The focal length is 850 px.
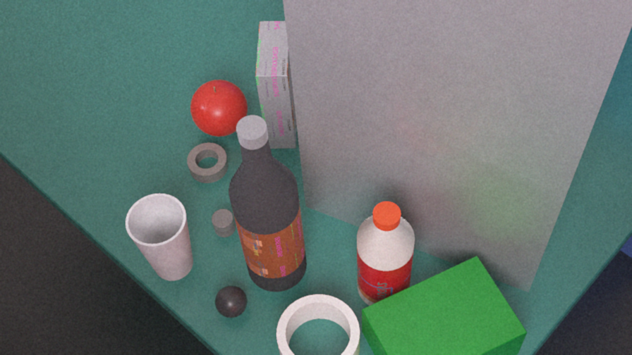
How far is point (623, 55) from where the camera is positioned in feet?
4.105

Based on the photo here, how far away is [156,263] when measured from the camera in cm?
103.8

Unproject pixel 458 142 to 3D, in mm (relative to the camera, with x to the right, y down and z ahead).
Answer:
(145, -36, 870)

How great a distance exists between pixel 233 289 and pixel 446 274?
0.844ft

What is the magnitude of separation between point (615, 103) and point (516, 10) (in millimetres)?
577

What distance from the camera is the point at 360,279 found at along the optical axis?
40.27 inches

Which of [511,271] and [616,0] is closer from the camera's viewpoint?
[616,0]

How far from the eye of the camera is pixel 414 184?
0.972 metres

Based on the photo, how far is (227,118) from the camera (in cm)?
115.5

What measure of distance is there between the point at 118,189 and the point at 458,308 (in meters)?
0.492

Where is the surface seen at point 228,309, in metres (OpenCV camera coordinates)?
(-0.106, 0.159, 1.028)

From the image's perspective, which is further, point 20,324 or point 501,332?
point 20,324

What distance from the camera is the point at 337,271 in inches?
42.67

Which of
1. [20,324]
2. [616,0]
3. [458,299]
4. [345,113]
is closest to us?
[616,0]

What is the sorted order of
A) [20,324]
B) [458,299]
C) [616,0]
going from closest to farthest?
[616,0] < [458,299] < [20,324]

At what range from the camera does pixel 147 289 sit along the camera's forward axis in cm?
109.2

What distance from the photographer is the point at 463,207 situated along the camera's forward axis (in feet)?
3.167

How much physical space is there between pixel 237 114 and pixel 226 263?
0.206 meters

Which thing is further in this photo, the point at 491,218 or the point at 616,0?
the point at 491,218

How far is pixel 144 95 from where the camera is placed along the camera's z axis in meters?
1.252

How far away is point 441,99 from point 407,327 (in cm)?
28.3

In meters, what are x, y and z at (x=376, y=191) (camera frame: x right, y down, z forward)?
(0.072, 0.016, 1.022)

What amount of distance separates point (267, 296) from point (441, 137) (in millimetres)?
331
